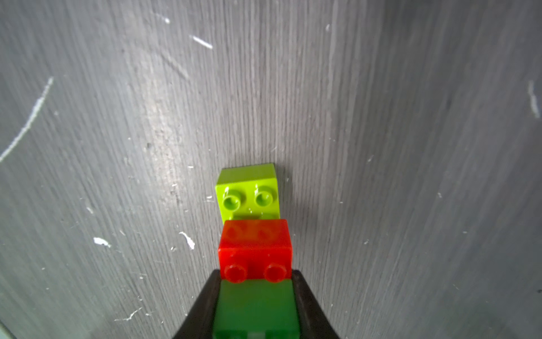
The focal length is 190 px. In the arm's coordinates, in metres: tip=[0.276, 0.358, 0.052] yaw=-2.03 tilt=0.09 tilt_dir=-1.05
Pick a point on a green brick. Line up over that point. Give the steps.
Green brick: at (254, 306)
Going straight down, the gripper lands at: (260, 228)
Offset right in the picture: about -0.004 m
Offset up in the picture: about 0.011 m, ignoring height (the point only appears below the landing spot because of the viewpoint)
Picture right, in the arm's axes = (cos(yaw), sin(yaw)) = (cos(-2.03), sin(-2.03)) = (-0.443, -0.896)
Picture up, in the arm's axes = (-sin(yaw), cos(yaw)) = (0.896, -0.443)
Move = offset right * picture right + offset up * picture up = -0.004 * (-0.443, -0.896) + 0.011 * (0.896, -0.443) = (0.012, -0.001) m
Goal = tip + move = (0.276, 0.358) + (0.012, -0.001) = (0.288, 0.357) m
Distance to move = sqrt(0.012^2 + (-0.001)^2) = 0.012 m
Lined up before moving (within 0.02 m)? 0.012 < 0.02, so yes
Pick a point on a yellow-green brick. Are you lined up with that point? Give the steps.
Yellow-green brick: at (249, 193)
Going straight down, the gripper lands at: (260, 228)
Offset right in the picture: about -0.006 m
Offset up in the picture: about 0.037 m
Picture right, in the arm's axes = (cos(yaw), sin(yaw)) = (cos(-2.03), sin(-2.03)) = (-0.443, -0.896)
Picture up, in the arm's axes = (-sin(yaw), cos(yaw)) = (0.896, -0.443)
Move = offset right * picture right + offset up * picture up = -0.006 * (-0.443, -0.896) + 0.037 * (0.896, -0.443) = (0.036, -0.011) m
Goal = tip + move = (0.276, 0.358) + (0.036, -0.011) = (0.312, 0.347) m
Distance to move = sqrt(0.036^2 + (-0.011)^2) = 0.038 m
Lined up (within 0.02 m)? 0.038 >= 0.02, so no
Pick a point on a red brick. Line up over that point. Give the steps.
Red brick: at (254, 246)
Going straight down, the gripper lands at: (260, 228)
Offset right in the picture: about -0.004 m
Offset up in the picture: about 0.027 m, ignoring height (the point only appears below the landing spot because of the viewpoint)
Picture right, in the arm's axes = (cos(yaw), sin(yaw)) = (cos(-2.03), sin(-2.03)) = (-0.443, -0.896)
Picture up, in the arm's axes = (-sin(yaw), cos(yaw)) = (0.896, -0.443)
Move = offset right * picture right + offset up * picture up = -0.004 * (-0.443, -0.896) + 0.027 * (0.896, -0.443) = (0.026, -0.008) m
Goal = tip + move = (0.276, 0.358) + (0.026, -0.008) = (0.302, 0.350) m
Distance to move = sqrt(0.026^2 + (-0.008)^2) = 0.027 m
Lined up before moving (within 0.02 m)? 0.027 >= 0.02, so no
